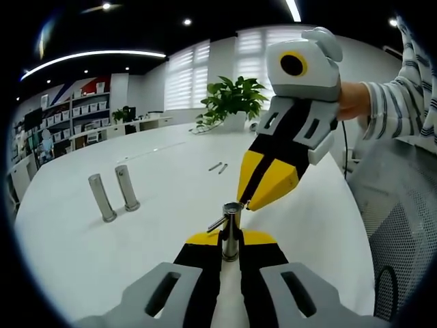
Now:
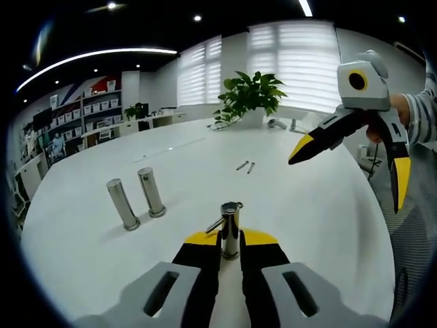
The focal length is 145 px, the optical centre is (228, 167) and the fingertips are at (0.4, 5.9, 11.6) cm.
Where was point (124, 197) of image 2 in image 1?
[103, 191]
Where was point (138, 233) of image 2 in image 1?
[115, 224]
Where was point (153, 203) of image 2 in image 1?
[128, 198]
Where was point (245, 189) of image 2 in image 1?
[215, 188]
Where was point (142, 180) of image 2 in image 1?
[118, 176]
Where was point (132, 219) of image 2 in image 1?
[110, 212]
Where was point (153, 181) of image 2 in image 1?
[128, 177]
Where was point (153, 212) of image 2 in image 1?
[128, 207]
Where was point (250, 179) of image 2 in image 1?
[221, 179]
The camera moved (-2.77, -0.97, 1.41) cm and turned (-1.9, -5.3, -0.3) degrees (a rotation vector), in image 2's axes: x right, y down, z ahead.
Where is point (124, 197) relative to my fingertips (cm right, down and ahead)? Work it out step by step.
Same point in image 1: (103, 191)
Lens distortion: noticeable, but triangulation still works here
Without the rotation = (103, 191) rotated by (1.9, 5.3, 0.3) degrees = (125, 184)
Shift in y = 184 − 197 = -13 px
Pixels from centre = 184 − 167 = 17 px
Depth = (focal length × move down − pixels from centre × move ahead) ÷ shift = (145 × (-0.97) − 17 × 1.41) ÷ (-13) = (-140.65 − 23.97) ÷ (-13) = -164.62 ÷ (-13) = 12.7 cm
Right of the camera ≈ -11.4 cm
Down from the camera ≈ 3.3 cm
From the fingertips = (right, down, depth) − fingertips = (-11.4, 3.3, 12.7) − (0.4, 5.9, 11.6) = (-11.8, -2.6, 1.1) cm
Between the fingers? no
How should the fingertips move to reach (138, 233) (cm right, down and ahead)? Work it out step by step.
Same point in image 1: (115, 224)
Lens distortion: too large to triangulate
Estimated depth ≈ 13.9 cm
Right of the camera ≈ -11.0 cm
Down from the camera ≈ 8.1 cm
From the fingertips = (right, down, depth) − fingertips = (-11.0, 8.1, 13.9) − (0.4, 5.9, 11.6) = (-11.4, 2.2, 2.3) cm
Between the fingers? no
